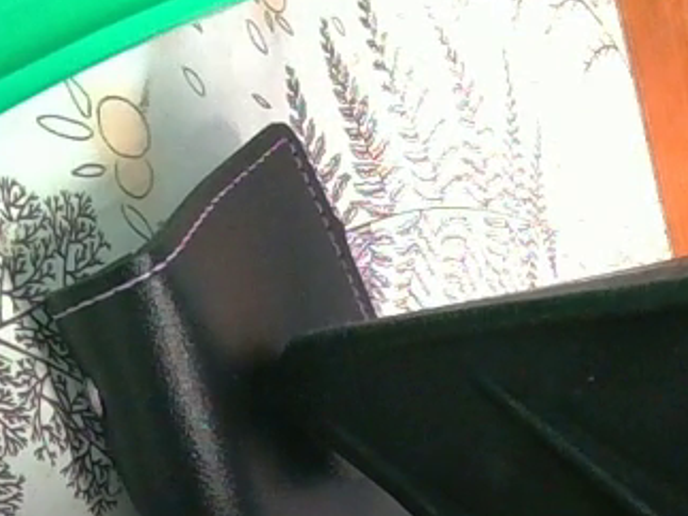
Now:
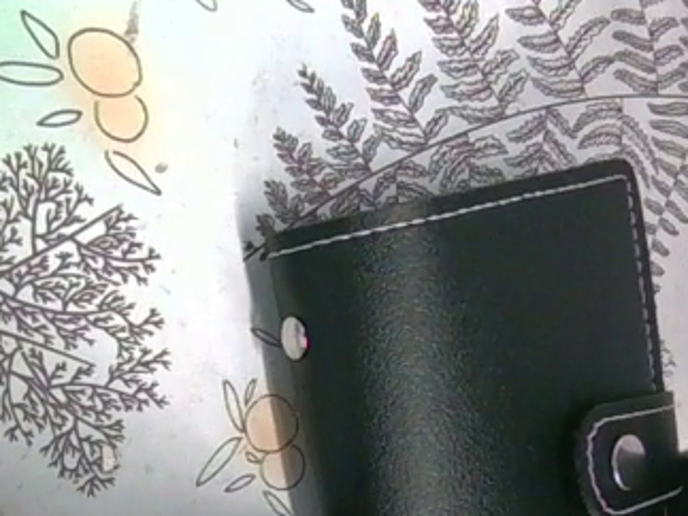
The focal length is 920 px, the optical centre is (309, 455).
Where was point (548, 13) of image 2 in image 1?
[421, 135]
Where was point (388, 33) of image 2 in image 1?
[319, 134]
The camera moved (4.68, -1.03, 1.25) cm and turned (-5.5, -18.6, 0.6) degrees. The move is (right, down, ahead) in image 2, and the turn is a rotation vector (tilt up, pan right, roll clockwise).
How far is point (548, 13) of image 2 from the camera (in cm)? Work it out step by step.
In image 1: (421, 135)
Lens distortion: small
With the camera's turn undone = (421, 135) rotated by (5.5, 18.6, -0.6) degrees = (757, -11)
Disparity in x = 757 − 548 = 209 px
Pixels from centre = 757 − 309 = 448 px
Depth = (focal length × move right − pixels from centre × move ahead) / disparity = (920 × 4.68 − 448 × 1.25) / 209 = (4305.6 − 560) / 209 = 3745.6 / 209 = 17.9 cm
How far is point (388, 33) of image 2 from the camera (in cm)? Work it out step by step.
In image 1: (319, 134)
Lens distortion: small
With the camera's turn undone = (319, 134) rotated by (5.5, 18.6, -0.6) degrees = (633, 6)
Disparity in x = 633 − 388 = 245 px
Pixels from centre = 633 − 309 = 324 px
Depth = (focal length × move right − pixels from centre × move ahead) / disparity = (920 × 4.68 − 324 × 1.25) / 245 = (4305.6 − 405) / 245 = 3900.6 / 245 = 15.9 cm
